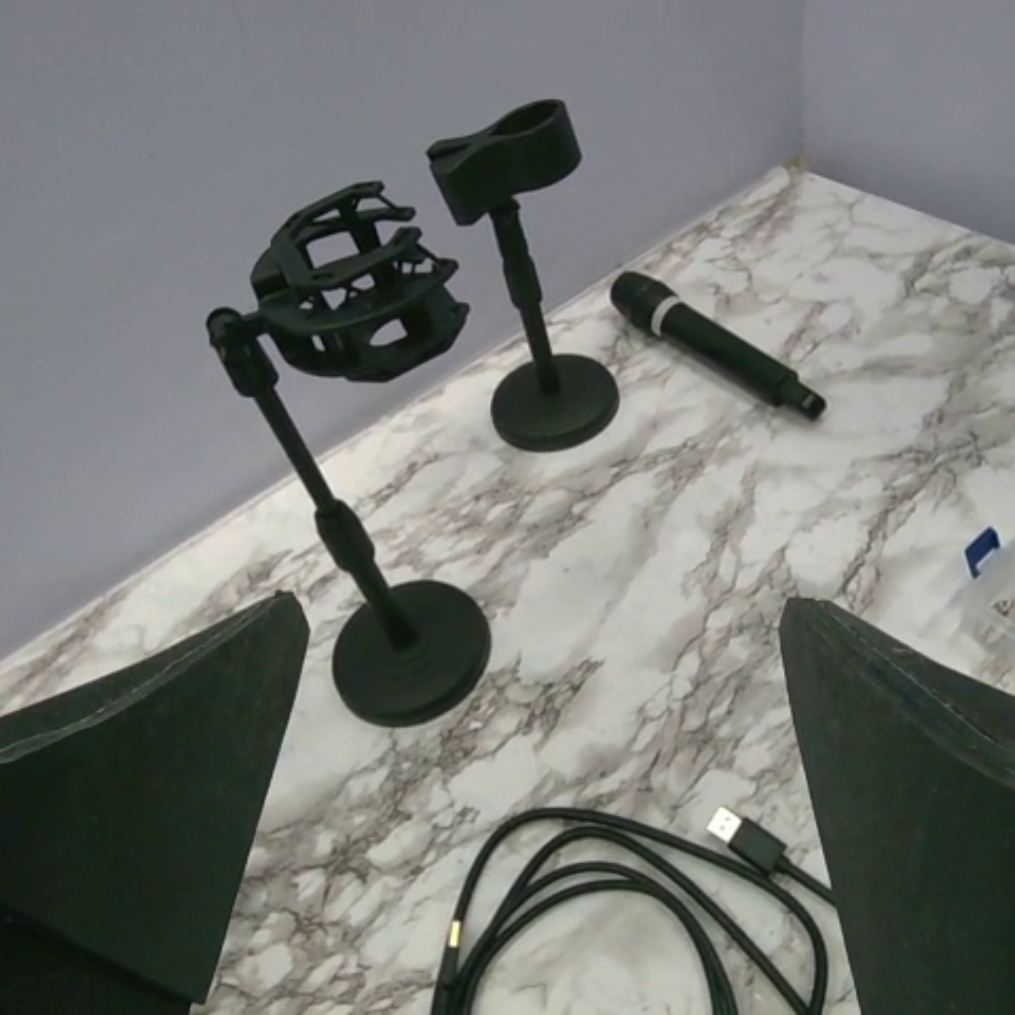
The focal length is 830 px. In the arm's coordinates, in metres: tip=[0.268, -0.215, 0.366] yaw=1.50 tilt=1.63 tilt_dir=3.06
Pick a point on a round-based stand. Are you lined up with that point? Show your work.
Round-based stand: pixel (392, 686)
Where the gripper would land if it went straight down: below the image
Offset right in the image ≈ -0.174 m
Offset up in the image ≈ 0.202 m
Image right, in the arm's axes = (cos(yaw), sin(yaw)) = (cos(1.50), sin(1.50)) = (0.071, 0.997)
Image up, in the arm's axes = (-sin(yaw), cos(yaw)) = (-0.997, 0.071)
Move = offset right · image right + offset up · image up = -0.174 · (0.071, 0.997) + 0.202 · (-0.997, 0.071) = (-0.214, -0.159) m
New position = tip + move = (0.268, -0.215) + (-0.214, -0.159) = (0.054, -0.374) m
Length of the move = √((-0.214)² + (-0.159)²) = 0.267 m
Lined up (within 0.02 m)? 0.267 ≥ 0.02, so no
